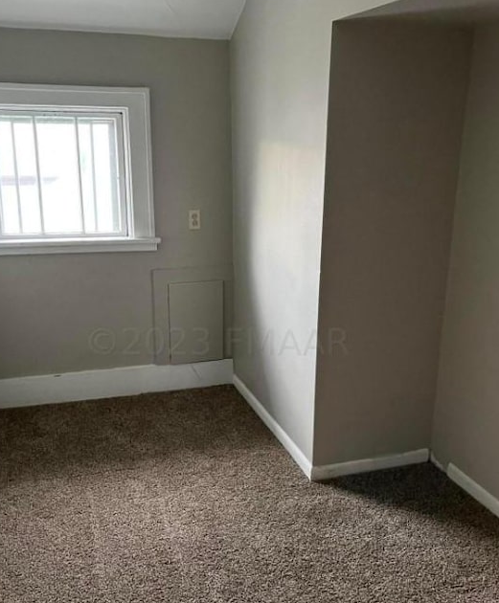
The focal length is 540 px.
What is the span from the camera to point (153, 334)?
3.31m

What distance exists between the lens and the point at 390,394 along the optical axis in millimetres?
2496

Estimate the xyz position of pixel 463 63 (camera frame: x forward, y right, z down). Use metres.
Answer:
(2.19, 0.85, -0.95)

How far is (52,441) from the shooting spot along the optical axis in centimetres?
278

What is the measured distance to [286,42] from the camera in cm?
236

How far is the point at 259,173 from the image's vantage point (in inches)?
110

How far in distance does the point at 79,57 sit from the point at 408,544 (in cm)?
275

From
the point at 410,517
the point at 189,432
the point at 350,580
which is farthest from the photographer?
the point at 189,432

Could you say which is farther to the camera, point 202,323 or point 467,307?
point 202,323

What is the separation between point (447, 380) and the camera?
2.50 meters

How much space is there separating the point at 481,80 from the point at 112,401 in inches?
98.8

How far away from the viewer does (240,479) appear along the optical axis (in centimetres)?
249

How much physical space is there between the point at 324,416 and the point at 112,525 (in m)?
0.99

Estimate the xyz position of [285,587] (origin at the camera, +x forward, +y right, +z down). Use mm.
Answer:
(1860, 122, 965)

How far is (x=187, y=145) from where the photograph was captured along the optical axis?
10.1 ft

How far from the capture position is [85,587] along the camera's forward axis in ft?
6.01

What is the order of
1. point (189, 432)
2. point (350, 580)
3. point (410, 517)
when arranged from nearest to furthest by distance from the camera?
point (350, 580) < point (410, 517) < point (189, 432)

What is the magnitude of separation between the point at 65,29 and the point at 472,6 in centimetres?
199

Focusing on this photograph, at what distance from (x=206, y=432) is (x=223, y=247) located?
1.10 metres

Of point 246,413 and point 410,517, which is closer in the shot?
point 410,517

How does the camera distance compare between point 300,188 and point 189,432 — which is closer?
point 300,188

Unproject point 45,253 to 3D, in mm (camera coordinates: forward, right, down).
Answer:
(2979, -1133, -269)

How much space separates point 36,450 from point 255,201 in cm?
169
